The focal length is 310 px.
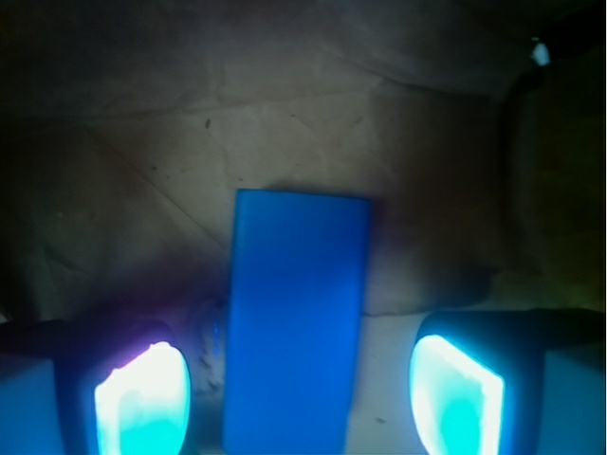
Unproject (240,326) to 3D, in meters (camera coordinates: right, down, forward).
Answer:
(-0.010, 0.021, 0.068)

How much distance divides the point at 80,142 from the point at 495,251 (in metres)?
0.115

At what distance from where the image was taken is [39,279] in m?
0.080

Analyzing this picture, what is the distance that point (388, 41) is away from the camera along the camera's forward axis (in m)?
0.072

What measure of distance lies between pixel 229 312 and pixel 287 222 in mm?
23

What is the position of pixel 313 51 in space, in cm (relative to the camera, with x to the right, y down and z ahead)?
(0.6, -4.7, 7.9)

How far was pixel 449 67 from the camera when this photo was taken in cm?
7.1

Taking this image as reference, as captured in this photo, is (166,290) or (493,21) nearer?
(493,21)

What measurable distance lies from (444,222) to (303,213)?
0.040 m

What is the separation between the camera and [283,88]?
0.084 meters

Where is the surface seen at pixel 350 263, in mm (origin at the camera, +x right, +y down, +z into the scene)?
(13, 7, 67)

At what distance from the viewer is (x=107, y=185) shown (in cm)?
8.3

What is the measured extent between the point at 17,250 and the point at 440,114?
119 millimetres

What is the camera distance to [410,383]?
0.263 feet

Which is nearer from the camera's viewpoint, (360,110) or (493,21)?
(493,21)

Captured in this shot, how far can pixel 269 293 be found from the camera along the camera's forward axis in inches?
2.66

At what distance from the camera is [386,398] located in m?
0.081

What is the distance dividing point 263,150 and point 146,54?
0.124 ft

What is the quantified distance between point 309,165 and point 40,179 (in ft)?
0.241

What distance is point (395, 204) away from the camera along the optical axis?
8.2 centimetres
